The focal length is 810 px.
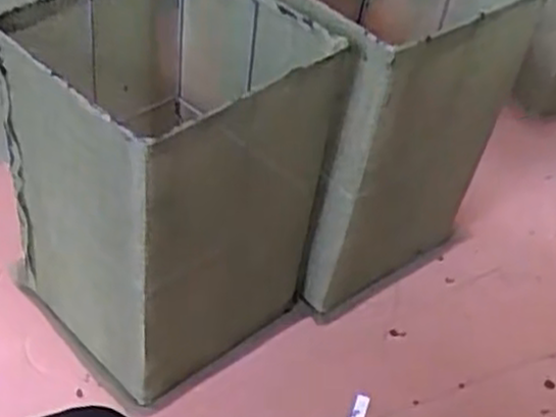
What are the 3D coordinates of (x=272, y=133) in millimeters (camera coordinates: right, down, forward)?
(-7, -79, 868)

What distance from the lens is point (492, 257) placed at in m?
1.251

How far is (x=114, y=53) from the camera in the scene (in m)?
1.018

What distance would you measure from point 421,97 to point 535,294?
41.3 centimetres

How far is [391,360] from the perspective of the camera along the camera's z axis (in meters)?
1.073

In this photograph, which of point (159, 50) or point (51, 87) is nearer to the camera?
point (51, 87)

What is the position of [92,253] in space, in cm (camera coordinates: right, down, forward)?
(-20.7, 5.0, 88.2)

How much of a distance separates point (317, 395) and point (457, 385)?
0.184m

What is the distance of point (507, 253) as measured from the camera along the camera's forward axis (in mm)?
1262

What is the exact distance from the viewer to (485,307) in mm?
1174

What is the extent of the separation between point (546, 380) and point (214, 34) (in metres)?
0.616

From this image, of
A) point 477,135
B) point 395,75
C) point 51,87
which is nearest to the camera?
point 51,87

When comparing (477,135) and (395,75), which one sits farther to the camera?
(477,135)

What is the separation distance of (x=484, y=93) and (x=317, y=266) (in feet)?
0.993

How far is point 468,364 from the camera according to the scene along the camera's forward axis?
3.546 feet

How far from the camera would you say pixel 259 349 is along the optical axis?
1.043 m

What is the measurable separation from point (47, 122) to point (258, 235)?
340mm

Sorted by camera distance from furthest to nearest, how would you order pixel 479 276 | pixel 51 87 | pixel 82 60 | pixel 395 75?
pixel 479 276
pixel 82 60
pixel 395 75
pixel 51 87

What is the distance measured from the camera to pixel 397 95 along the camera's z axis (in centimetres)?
90.0

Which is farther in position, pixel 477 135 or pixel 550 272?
pixel 550 272

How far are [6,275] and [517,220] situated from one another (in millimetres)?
782

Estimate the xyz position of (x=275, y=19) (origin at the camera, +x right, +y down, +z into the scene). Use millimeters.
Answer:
(-4, -210, 925)

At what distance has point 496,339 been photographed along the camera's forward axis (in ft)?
3.680
